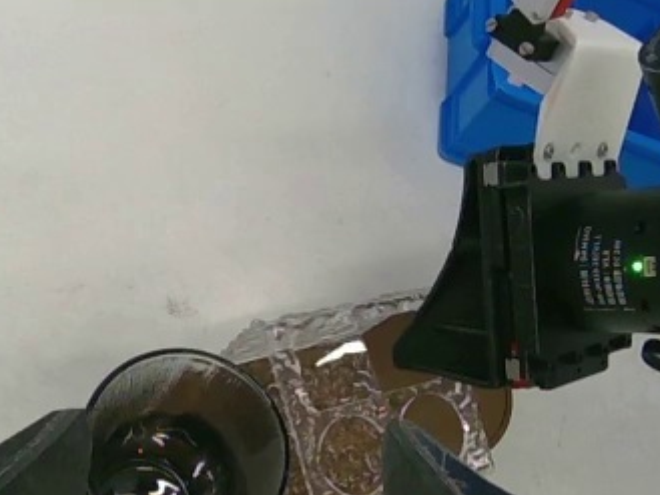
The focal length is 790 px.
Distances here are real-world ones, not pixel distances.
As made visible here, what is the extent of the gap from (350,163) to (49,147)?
8.36 inches

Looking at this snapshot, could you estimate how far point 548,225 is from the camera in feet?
1.051

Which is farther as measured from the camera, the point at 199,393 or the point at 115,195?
the point at 115,195

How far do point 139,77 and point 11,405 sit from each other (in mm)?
251

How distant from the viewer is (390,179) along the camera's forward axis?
0.594 meters

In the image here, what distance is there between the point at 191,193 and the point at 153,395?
0.218 metres

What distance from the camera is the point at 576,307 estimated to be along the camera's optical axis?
1.034ft

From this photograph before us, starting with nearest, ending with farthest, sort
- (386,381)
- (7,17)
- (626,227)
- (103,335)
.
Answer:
(626,227) < (386,381) < (103,335) < (7,17)

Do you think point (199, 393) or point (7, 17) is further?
point (7, 17)

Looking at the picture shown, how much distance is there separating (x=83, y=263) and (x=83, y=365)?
0.214ft

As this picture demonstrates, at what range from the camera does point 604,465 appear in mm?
542

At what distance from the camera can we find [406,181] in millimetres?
600

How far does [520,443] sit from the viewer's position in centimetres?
52.2

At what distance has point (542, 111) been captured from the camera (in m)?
0.326

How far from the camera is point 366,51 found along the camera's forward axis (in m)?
0.653

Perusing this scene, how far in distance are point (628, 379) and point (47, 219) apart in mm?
424

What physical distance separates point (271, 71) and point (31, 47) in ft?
0.565

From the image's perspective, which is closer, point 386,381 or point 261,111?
point 386,381

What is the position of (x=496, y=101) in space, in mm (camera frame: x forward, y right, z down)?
(569, 113, -99)

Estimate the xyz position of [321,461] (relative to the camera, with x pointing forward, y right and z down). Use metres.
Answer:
(0.342, -0.003, 0.095)

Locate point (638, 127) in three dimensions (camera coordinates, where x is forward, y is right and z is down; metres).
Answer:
(0.709, 0.260, -0.100)

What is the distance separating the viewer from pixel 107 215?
1.581ft

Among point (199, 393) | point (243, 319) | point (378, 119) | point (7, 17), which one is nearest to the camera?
point (199, 393)
